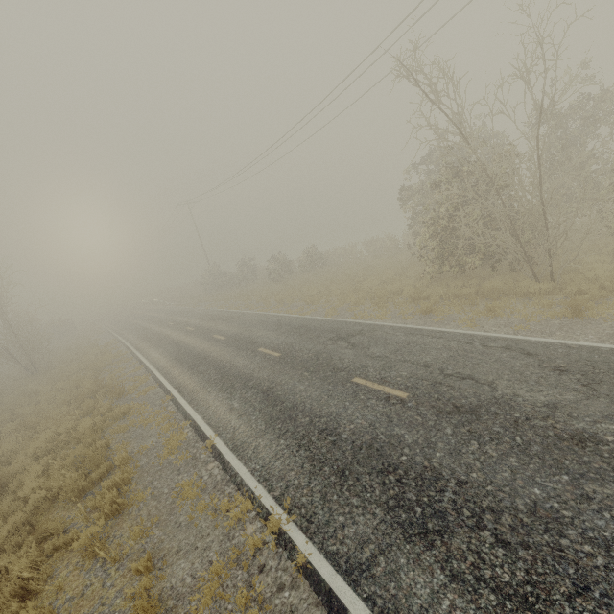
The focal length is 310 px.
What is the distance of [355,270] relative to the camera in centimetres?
2416

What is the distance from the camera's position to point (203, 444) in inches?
322

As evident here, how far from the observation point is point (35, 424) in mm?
13000

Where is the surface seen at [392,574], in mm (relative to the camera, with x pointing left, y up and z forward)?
(-1091, -3395, 3900)

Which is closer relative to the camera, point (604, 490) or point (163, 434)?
point (604, 490)

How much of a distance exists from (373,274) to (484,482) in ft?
55.5

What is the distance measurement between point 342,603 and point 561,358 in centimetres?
648

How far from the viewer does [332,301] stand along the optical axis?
59.5 ft

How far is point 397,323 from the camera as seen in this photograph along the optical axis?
11852 millimetres

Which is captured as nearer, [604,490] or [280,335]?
[604,490]

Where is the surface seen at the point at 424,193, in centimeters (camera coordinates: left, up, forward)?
(-694, 672, 1814)

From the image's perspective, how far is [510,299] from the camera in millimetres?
10680

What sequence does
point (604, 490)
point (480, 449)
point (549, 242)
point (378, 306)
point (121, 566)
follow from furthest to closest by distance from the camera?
point (378, 306) > point (549, 242) > point (121, 566) > point (480, 449) > point (604, 490)

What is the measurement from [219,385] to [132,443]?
121 inches

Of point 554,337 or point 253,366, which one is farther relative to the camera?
point 253,366

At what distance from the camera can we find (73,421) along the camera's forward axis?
12047mm

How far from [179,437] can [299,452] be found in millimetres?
4195

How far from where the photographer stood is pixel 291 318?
55.2 ft

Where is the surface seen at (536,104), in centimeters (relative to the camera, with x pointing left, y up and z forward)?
(-692, 611, 924)

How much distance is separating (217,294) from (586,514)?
1307 inches

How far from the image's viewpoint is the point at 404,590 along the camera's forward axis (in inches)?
146

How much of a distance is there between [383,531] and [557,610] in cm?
196

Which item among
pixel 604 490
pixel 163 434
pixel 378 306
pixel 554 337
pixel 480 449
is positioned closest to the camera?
pixel 604 490
